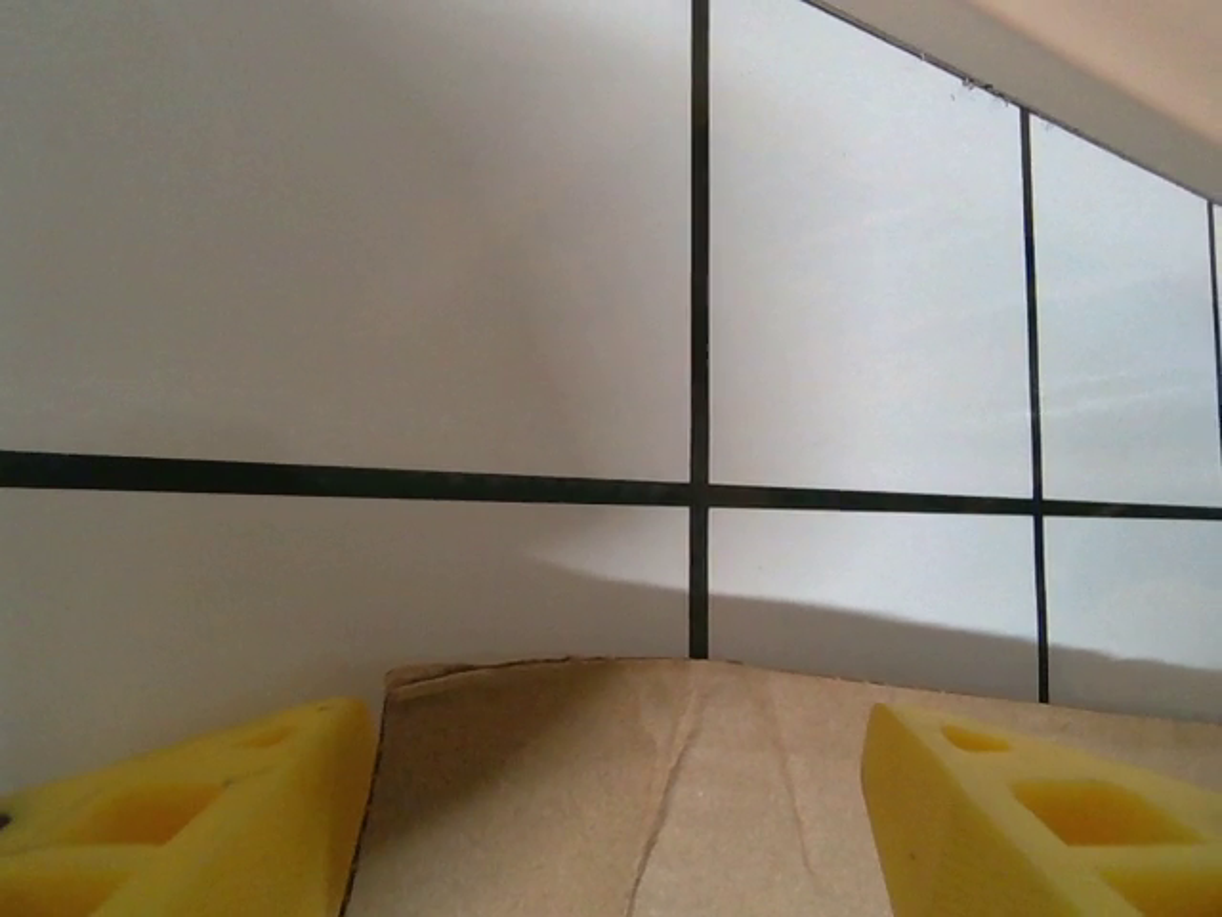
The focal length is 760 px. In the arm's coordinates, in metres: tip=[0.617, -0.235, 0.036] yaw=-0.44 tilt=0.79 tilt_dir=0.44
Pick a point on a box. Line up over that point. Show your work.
Box: at (631, 784)
Spot straight below the gripper: (546, 710)
Error right in the image ≈ 0.015 m
Error up in the image ≈ -0.013 m
Image right, in the arm's axes = (cos(yaw), sin(yaw)) = (cos(-0.44), sin(-0.44)) = (0.905, -0.426)
Image up, in the arm's axes = (-sin(yaw), cos(yaw)) = (0.426, 0.905)
Move = error right * image right + error up * image up = 0.015 * (0.905, -0.426) + (-0.013) * (0.426, 0.905) = (0.008, -0.018) m
New position = tip + move = (0.617, -0.235) + (0.008, -0.018) = (0.625, -0.253) m
Distance to move = sqrt(0.008^2 + (-0.018)^2) = 0.01970 m
Lined up before the move (within 0.02 m)? 0.01970 < 0.02, so yes
